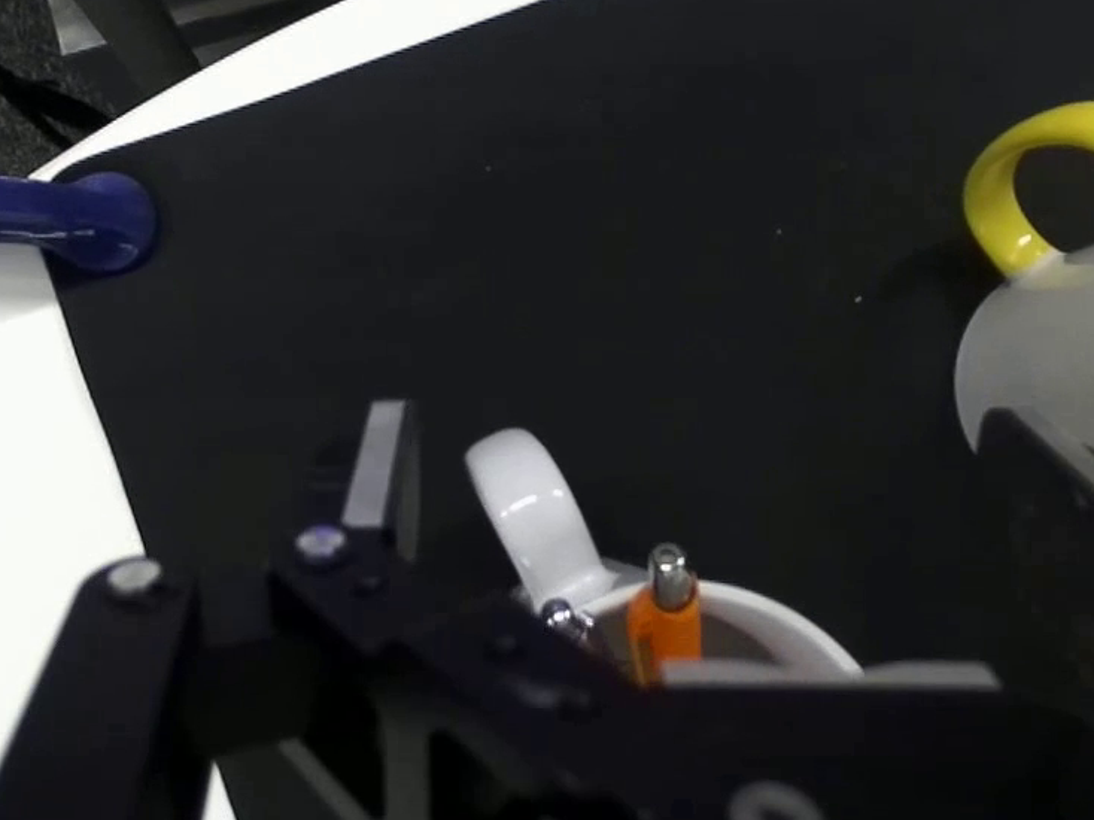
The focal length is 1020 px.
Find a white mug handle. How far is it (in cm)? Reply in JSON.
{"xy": [516, 476], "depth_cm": 21.8}
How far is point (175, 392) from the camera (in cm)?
29.8
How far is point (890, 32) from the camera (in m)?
0.327
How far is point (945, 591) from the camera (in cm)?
29.8
